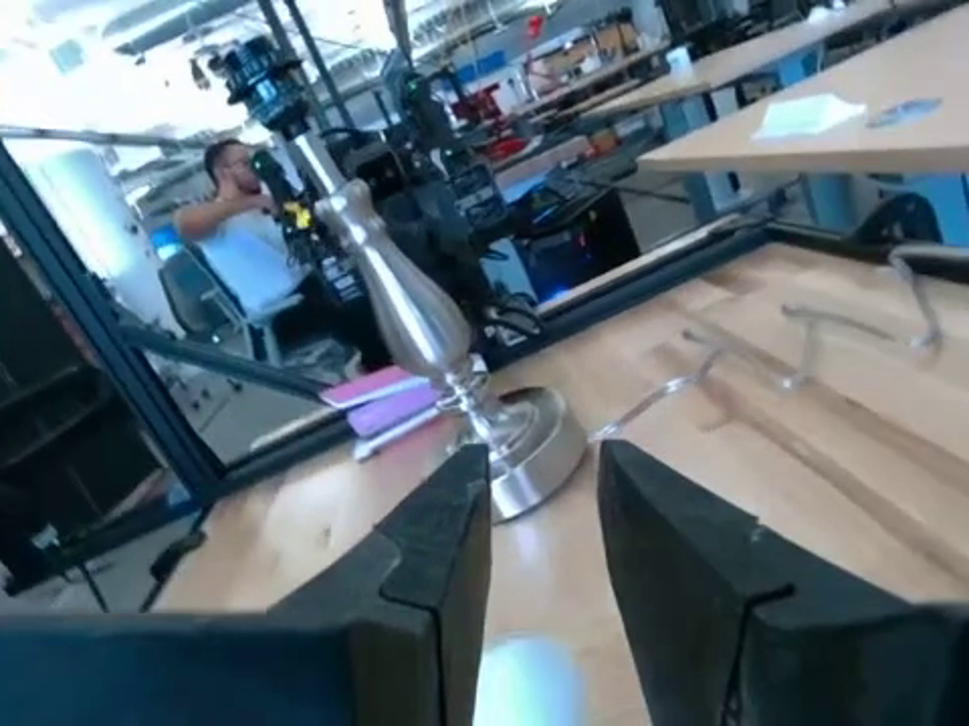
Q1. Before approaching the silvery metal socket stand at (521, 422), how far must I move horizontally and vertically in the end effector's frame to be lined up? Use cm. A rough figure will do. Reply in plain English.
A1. To line the gripper up with the silvery metal socket stand at (521, 422) in its own frame, it should move 1 cm to the right and 16 cm down.

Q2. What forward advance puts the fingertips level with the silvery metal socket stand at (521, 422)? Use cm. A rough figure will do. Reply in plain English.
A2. Moving straight along its axis, the tool tip reaches the level of the silvery metal socket stand at (521, 422) after 34 cm.

